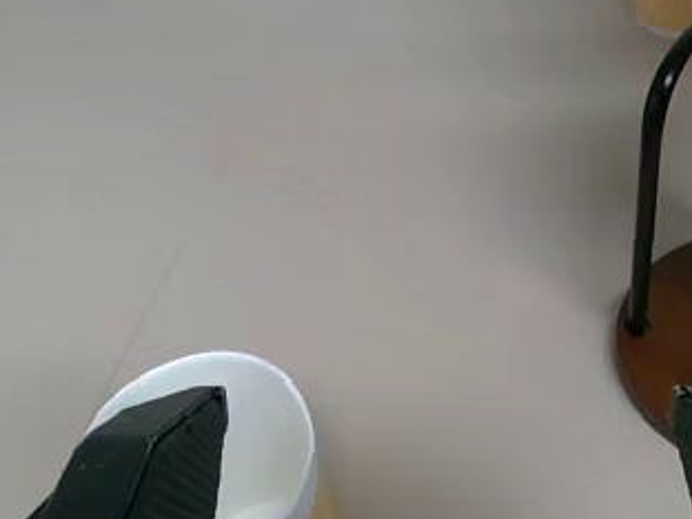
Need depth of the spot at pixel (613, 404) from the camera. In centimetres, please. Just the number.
30.7

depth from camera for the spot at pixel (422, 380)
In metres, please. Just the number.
0.332

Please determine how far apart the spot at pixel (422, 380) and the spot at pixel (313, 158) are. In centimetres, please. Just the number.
14.1

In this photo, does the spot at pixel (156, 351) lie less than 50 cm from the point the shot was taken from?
Yes.

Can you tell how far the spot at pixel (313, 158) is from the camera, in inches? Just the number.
16.8

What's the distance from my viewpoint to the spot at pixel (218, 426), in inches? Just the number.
4.1

